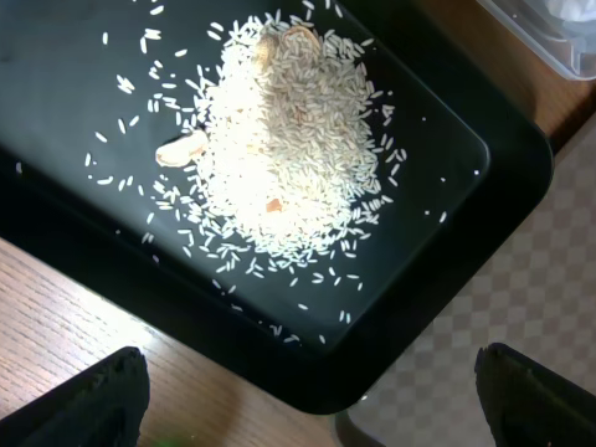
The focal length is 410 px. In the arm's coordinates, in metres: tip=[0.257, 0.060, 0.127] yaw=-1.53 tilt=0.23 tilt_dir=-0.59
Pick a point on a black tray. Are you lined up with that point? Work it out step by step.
Black tray: at (26, 98)
Where the gripper would land: (276, 221)
Gap right in the picture ≈ -0.118 m
Gap up in the picture ≈ 0.064 m
Picture right, in the arm's axes = (cos(yaw), sin(yaw)) = (cos(-1.53), sin(-1.53)) = (0.041, -0.999)
Picture up, in the arm's axes = (-sin(yaw), cos(yaw)) = (0.999, 0.041)
Move = gap right × picture right + gap up × picture up = -0.118 × (0.041, -0.999) + 0.064 × (0.999, 0.041) = (0.059, 0.121) m
New position = tip + move = (0.257, 0.060) + (0.059, 0.121) = (0.316, 0.181) m
Distance to move = √(0.059² + 0.121²) = 0.135 m
Lined up (within 0.02 m)? 0.135 ≥ 0.02, so no
